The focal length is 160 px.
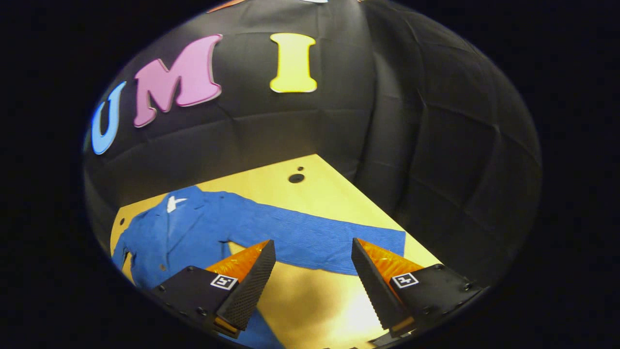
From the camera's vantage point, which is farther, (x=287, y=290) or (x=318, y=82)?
(x=318, y=82)

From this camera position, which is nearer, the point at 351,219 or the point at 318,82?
the point at 351,219

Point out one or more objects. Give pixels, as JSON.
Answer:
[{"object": "small white tag", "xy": [173, 203]}]

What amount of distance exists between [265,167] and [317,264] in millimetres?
447

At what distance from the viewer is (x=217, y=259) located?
0.225 meters

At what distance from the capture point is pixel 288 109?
487mm

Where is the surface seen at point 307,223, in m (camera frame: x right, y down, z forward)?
(-0.009, 0.114, 0.339)

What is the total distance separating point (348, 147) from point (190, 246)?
2.465 ft

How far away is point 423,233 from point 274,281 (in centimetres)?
77.1

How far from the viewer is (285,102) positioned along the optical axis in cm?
46.4

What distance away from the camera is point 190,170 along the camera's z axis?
450 mm

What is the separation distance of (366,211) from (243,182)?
401 millimetres

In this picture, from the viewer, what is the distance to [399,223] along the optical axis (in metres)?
0.757

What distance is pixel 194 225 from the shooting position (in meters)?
0.294

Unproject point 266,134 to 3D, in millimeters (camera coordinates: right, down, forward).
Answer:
(-157, -178, 511)

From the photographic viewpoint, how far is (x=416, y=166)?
604 millimetres

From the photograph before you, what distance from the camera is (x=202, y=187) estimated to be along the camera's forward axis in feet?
1.549

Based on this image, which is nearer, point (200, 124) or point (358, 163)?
point (200, 124)
